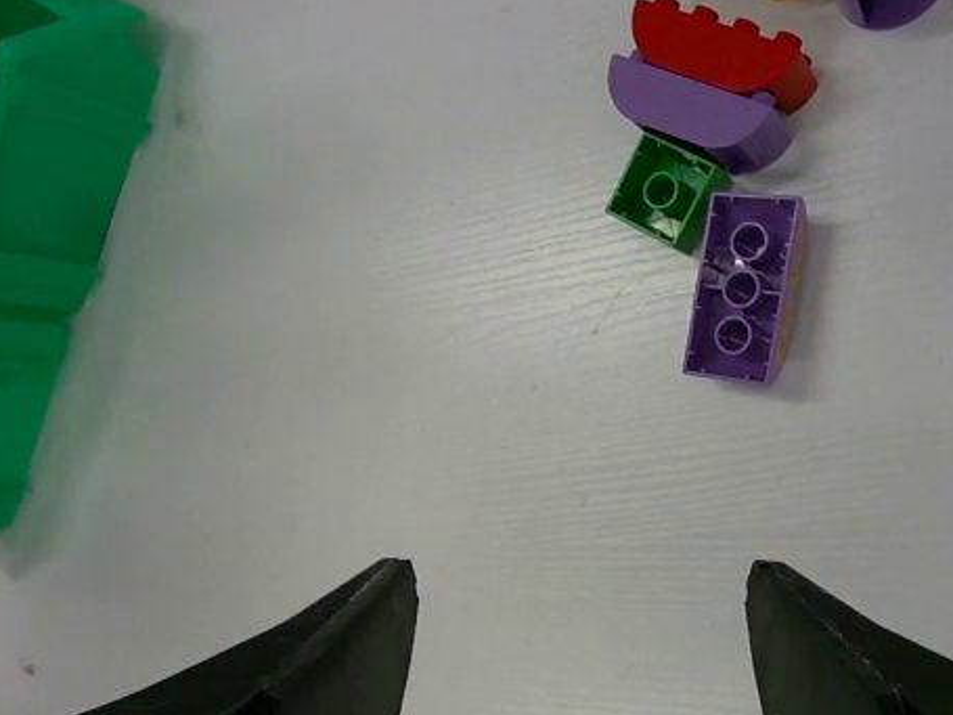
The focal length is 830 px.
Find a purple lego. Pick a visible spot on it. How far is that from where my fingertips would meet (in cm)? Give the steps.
Where the fingertips would meet: at (577, 577), depth ≈ 14.9 cm
Purple lego: at (744, 135), depth ≈ 26.9 cm
Forward = object depth − fingertip depth = 26.9 − 14.9 = 12.0 cm
Right of the fingertips ≈ 5.5 cm
Down from the fingertips ≈ -12.7 cm
Distance = √(forward² + right² + down²) = √(12.0² + 5.5² + (-12.7)²) = 18.3 cm
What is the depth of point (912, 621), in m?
0.281
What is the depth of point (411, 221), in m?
0.369
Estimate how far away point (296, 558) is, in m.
0.411
